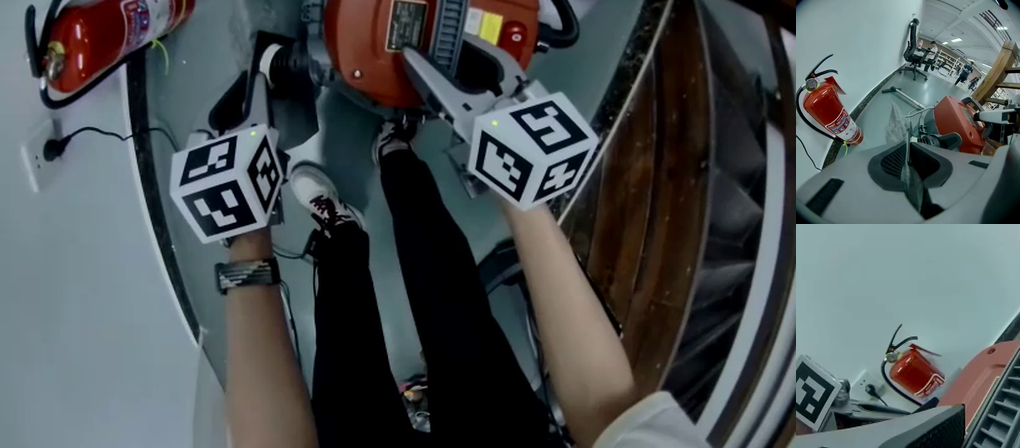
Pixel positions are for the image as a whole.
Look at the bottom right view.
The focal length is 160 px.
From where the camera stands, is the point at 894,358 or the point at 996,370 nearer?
the point at 996,370

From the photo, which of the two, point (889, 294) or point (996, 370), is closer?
point (996, 370)

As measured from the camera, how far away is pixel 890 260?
611mm

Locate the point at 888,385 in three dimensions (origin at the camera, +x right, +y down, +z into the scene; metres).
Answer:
(-0.083, 0.189, 0.648)

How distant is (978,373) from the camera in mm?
154

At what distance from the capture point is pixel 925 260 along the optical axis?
2.062 feet

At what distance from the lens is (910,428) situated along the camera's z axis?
0.260 ft

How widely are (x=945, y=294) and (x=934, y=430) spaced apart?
635 millimetres

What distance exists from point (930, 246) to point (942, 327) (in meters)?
0.352

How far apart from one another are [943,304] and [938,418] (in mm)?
614

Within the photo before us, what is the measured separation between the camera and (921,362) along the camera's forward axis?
53.7 centimetres

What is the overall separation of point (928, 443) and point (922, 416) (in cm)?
1.7

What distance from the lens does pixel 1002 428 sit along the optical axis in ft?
0.247

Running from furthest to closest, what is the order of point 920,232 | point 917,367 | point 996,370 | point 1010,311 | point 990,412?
point 1010,311, point 920,232, point 917,367, point 996,370, point 990,412

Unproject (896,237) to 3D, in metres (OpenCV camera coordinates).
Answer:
(-0.075, -0.382, 0.603)

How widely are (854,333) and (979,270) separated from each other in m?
0.601

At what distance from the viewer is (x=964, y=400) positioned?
143 millimetres

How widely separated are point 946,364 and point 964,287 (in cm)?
36.3

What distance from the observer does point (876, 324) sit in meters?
0.629

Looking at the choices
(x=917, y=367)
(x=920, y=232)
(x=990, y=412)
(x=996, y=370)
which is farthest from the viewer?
(x=920, y=232)

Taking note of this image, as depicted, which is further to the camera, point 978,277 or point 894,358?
point 978,277

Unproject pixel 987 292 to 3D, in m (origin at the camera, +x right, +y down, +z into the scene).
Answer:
(0.370, -0.220, 0.682)

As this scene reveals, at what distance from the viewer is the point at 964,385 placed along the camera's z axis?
15.8cm
